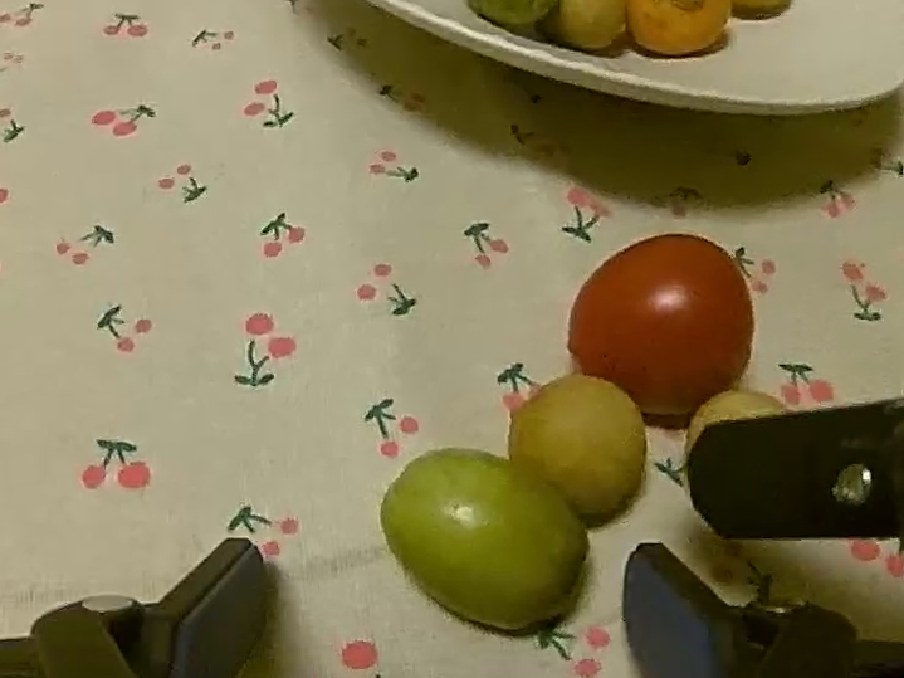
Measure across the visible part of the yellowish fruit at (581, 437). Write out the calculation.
Real size ≈ 2.7 cm
Opposite edges: (530, 397), (641, 484)
Size in pixels = √((641 - 530)² + (484 - 397)²) = 141 px
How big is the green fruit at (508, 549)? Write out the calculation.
Real size ≈ 3.6 cm
Opposite edges: (386, 494), (579, 582)
Size in pixels = √((579 - 386)² + (582 - 494)²) = 212 px
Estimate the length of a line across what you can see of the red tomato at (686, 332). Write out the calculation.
Real size ≈ 3.6 cm
Opposite edges: (596, 272), (742, 370)
Size in pixels = √((742 - 596)² + (370 - 272)²) = 176 px
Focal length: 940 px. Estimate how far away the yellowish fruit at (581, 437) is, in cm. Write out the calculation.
Distance = focal length × real size / size in pixels = 940 × 2.7 / 141 = 18.0 cm
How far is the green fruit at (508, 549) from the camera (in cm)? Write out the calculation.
Distance = focal length × real size / size in pixels = 940 × 3.6 / 212 = 16.0 cm
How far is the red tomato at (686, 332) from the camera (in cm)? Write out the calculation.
Distance = focal length × real size / size in pixels = 940 × 3.6 / 176 = 19.2 cm
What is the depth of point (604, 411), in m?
0.17
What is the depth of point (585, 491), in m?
0.17
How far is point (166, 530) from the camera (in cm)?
17.1
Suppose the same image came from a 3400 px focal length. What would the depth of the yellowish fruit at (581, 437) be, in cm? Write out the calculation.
Distance = focal length × real size / size in pixels = 3400 × 2.7 / 141 = 65.1 cm
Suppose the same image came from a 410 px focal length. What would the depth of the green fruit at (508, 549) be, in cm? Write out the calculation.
Distance = focal length × real size / size in pixels = 410 × 3.6 / 212 = 7.0 cm
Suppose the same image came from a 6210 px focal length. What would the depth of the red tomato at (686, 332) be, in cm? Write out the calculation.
Distance = focal length × real size / size in pixels = 6210 × 3.6 / 176 = 127.0 cm
